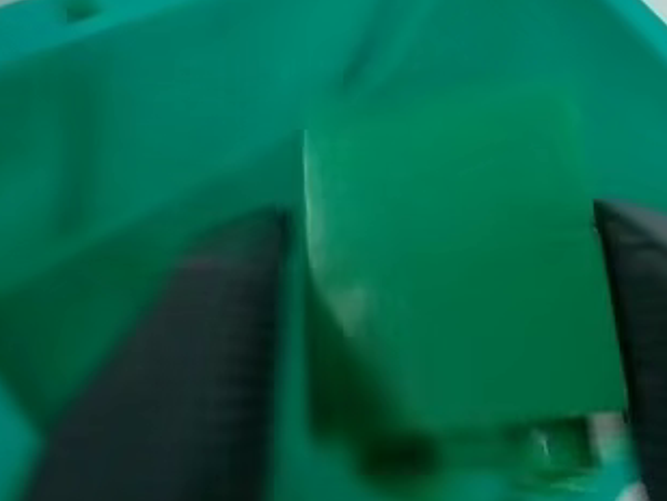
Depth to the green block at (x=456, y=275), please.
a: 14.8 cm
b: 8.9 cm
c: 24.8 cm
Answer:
b: 8.9 cm
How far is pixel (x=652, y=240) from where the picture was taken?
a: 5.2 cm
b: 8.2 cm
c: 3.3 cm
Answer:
b: 8.2 cm
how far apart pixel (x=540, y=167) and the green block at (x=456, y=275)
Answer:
1.5 cm
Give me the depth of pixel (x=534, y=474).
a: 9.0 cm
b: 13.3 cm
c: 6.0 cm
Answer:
a: 9.0 cm
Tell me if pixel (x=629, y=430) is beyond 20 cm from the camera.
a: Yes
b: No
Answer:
b: No
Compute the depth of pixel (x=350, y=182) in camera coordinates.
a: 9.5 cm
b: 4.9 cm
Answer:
a: 9.5 cm
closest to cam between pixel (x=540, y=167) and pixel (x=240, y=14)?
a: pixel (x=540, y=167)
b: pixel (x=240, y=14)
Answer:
a: pixel (x=540, y=167)
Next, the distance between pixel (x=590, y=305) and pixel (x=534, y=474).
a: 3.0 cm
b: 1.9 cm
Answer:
b: 1.9 cm
